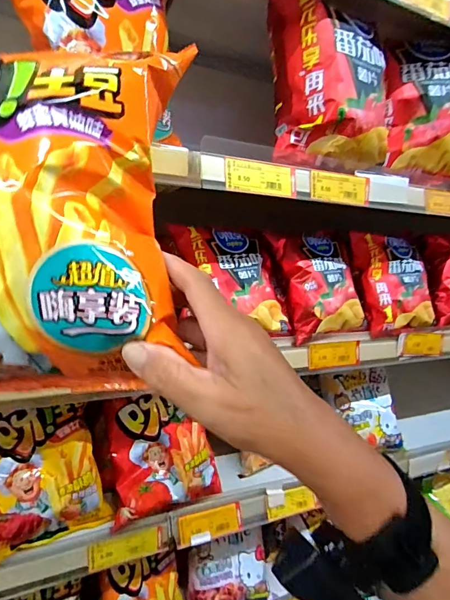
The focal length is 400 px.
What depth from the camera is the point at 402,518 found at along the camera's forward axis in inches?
8.87

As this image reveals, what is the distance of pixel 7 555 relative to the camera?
486 mm

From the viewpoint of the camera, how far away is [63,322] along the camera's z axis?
0.746ft

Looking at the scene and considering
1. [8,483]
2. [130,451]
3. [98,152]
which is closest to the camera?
[98,152]

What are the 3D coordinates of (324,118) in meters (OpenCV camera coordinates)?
(0.127, -0.232, 0.501)

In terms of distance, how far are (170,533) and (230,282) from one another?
36.6 cm

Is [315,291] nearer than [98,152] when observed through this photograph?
No

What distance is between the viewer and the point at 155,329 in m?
0.248

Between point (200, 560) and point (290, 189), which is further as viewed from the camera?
point (200, 560)

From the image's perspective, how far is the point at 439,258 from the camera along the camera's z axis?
74.7cm

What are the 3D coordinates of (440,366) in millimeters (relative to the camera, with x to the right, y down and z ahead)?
(754, 232, 1370)

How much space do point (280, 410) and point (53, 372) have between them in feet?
0.471

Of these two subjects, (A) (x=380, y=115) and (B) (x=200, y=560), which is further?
(B) (x=200, y=560)

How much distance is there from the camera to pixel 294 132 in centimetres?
51.5

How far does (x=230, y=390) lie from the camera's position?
223 millimetres

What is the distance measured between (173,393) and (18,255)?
0.114 metres

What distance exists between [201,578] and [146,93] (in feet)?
2.364

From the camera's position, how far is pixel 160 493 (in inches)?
21.61

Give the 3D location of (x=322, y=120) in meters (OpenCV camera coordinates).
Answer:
(0.125, -0.230, 0.503)

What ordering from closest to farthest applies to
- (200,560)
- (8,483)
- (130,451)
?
(8,483)
(130,451)
(200,560)

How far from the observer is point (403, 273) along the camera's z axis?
68.4cm

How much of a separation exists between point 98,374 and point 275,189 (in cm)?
33.7

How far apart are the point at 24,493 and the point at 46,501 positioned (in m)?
0.029
